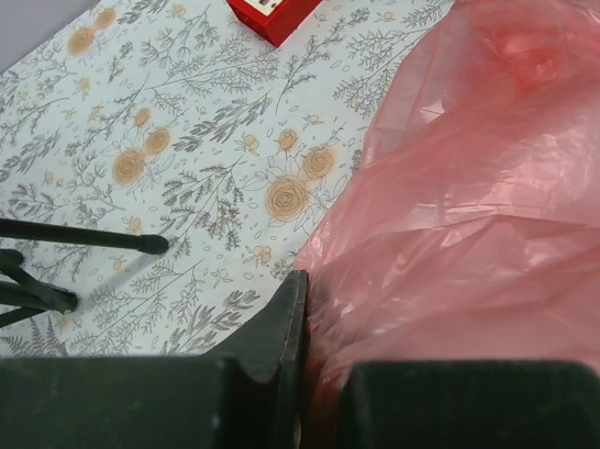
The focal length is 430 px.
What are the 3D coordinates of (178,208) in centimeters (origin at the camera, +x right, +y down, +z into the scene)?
(-11.4, -1.5, 41.1)

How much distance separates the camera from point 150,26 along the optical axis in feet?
1.620

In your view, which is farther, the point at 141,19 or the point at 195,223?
the point at 141,19

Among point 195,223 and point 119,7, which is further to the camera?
point 119,7

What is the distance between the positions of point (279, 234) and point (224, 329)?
92 mm

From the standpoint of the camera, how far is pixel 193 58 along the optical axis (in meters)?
0.457

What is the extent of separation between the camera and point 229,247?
0.381 m

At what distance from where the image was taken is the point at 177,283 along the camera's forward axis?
389 mm

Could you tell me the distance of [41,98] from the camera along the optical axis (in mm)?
524

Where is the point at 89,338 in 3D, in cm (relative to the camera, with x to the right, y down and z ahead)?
(-19.7, 10.7, 40.5)

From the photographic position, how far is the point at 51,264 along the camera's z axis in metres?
0.446

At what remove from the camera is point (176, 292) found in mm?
386

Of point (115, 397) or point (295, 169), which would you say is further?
point (295, 169)

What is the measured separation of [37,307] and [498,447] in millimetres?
433

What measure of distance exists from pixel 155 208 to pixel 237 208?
0.294 feet

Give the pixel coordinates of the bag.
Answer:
(518,183)

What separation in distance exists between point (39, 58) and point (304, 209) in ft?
1.394

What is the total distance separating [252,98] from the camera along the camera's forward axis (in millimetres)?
418
